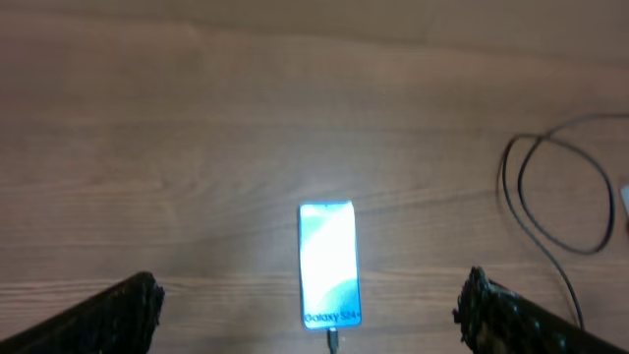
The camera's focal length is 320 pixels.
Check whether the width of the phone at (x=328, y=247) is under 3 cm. No
